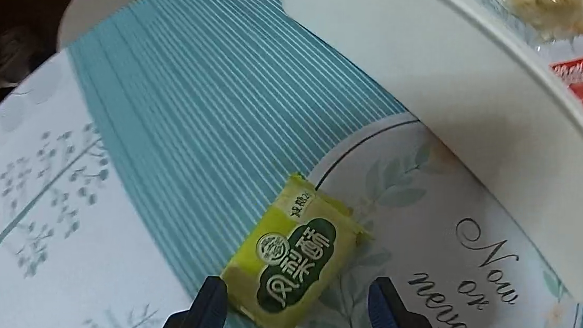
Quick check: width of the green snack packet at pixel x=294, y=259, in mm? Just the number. 39
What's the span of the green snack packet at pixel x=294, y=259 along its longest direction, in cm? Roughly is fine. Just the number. 6
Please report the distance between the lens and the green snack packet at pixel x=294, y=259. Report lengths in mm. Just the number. 129
